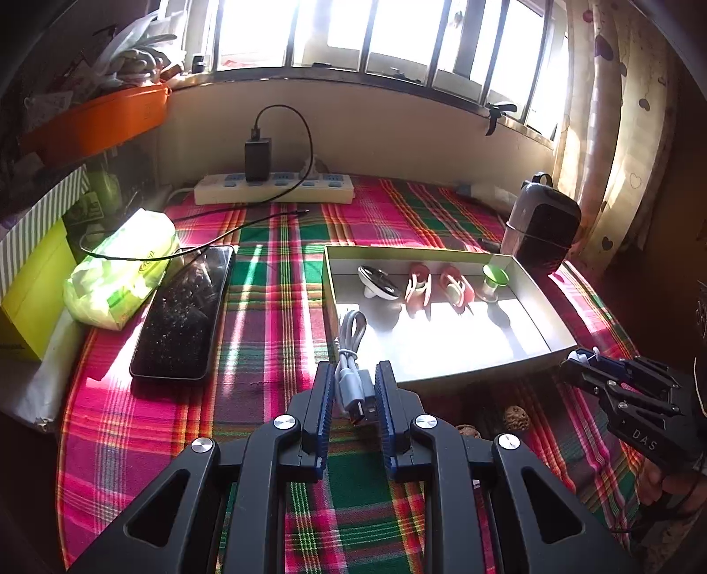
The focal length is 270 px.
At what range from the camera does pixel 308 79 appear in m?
0.369

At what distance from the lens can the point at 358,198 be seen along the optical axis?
17.30 inches

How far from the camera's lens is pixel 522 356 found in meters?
0.236

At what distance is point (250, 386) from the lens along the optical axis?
18.2cm

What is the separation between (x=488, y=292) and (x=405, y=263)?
0.105 meters

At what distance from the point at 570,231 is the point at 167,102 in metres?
0.715

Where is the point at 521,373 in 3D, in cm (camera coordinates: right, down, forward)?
(15.3, 6.7, 20.8)

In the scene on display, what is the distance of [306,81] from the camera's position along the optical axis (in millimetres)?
371

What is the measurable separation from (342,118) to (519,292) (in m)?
0.430

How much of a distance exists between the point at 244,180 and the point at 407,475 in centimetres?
44.6

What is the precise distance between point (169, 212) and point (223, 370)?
31.0 centimetres

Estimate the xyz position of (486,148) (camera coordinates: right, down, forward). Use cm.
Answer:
(31.1, -35.5, 51.0)

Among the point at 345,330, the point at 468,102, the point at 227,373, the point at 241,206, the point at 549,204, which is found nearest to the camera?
the point at 345,330

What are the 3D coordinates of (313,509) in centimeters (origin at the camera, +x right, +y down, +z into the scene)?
(-2.4, 12.7, 12.8)

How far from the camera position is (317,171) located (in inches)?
18.02

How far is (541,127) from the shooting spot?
1.638ft

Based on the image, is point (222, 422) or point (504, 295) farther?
point (504, 295)

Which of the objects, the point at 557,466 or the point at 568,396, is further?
the point at 568,396

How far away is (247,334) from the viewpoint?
0.706ft

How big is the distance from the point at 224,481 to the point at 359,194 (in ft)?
1.514

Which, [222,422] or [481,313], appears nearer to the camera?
[222,422]

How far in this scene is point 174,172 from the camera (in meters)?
0.416

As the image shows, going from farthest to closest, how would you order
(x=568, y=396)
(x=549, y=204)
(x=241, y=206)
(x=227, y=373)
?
(x=241, y=206), (x=549, y=204), (x=568, y=396), (x=227, y=373)
